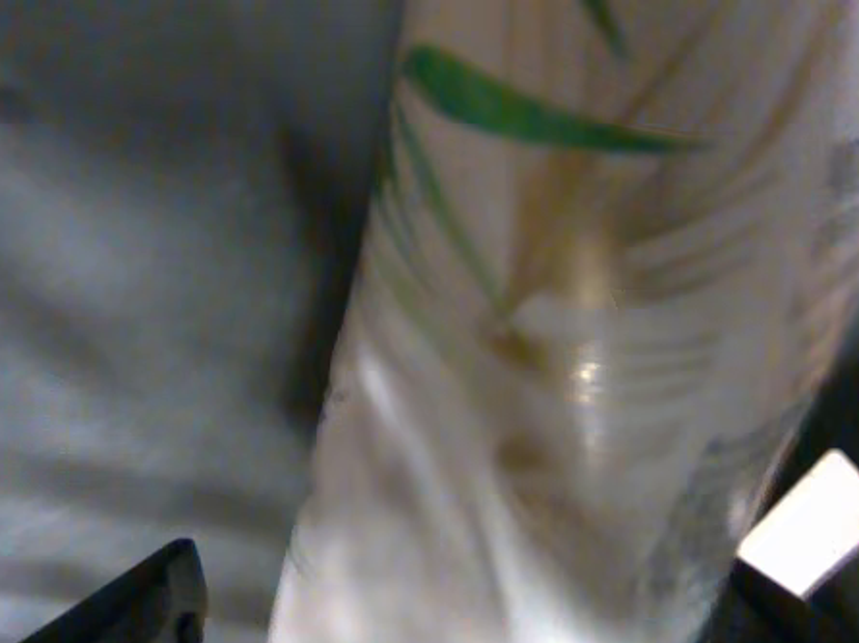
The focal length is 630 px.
**sideways + vertical offset from gripper axis to the pale leaf-printed bottle located at (595, 348)
a) right: 2.1 centimeters / up: 3.6 centimeters b) left: 2.1 centimeters / down: 3.6 centimeters c) left: 2.1 centimeters / up: 3.6 centimeters d) right: 2.1 centimeters / down: 3.6 centimeters**
a

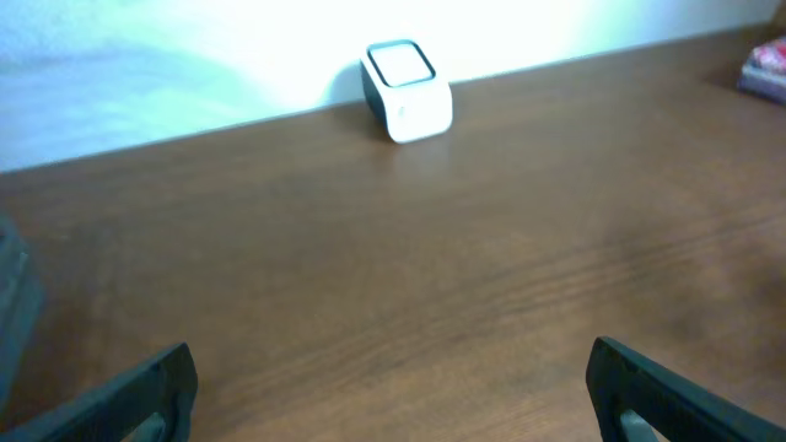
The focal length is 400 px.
**sideways + vertical offset from gripper axis to the scanner located at (408, 91)**
right: 1.6 centimeters / up: 0.2 centimeters

